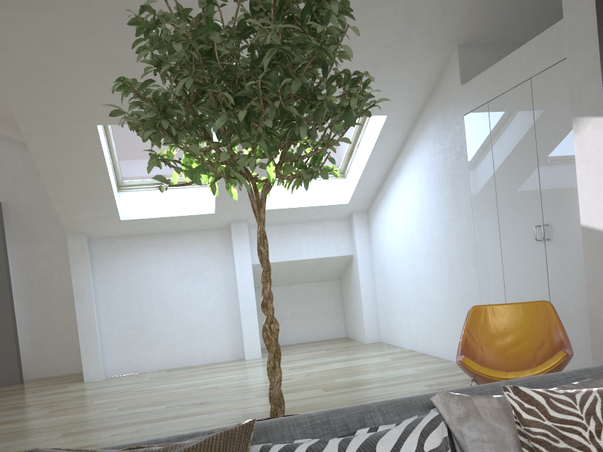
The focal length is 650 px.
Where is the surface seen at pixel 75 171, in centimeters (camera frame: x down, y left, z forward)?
(-51, 217, 654)

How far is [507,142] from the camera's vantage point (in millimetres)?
4931

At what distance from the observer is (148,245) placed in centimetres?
800

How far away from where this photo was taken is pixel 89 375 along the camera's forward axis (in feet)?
24.9

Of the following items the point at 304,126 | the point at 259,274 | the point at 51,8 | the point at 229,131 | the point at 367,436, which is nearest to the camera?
the point at 367,436

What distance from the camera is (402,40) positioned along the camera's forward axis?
18.1ft

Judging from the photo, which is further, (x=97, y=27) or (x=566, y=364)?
(x=97, y=27)

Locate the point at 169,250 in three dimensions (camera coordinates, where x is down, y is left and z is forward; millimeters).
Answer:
(306, 1600, 8048)

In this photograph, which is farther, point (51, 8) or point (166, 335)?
point (166, 335)

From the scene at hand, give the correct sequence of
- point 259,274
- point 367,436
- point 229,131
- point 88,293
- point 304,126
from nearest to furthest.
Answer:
point 367,436 < point 304,126 < point 229,131 < point 88,293 < point 259,274

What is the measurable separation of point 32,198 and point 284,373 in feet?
13.9

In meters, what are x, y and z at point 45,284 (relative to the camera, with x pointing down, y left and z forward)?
(0.76, 3.25, 8.54)

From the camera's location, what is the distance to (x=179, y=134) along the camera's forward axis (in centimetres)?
204

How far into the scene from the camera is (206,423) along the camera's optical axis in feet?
15.5

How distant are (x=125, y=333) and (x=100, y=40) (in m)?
3.92

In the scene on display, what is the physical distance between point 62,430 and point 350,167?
4397 mm

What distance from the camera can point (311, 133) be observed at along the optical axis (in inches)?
84.3

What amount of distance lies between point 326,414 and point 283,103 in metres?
0.87

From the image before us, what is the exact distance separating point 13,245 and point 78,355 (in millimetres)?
1605

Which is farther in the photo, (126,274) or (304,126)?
(126,274)

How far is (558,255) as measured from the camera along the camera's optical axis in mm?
4337

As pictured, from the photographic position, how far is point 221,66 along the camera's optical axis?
1875 millimetres

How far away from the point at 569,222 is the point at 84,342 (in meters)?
5.64
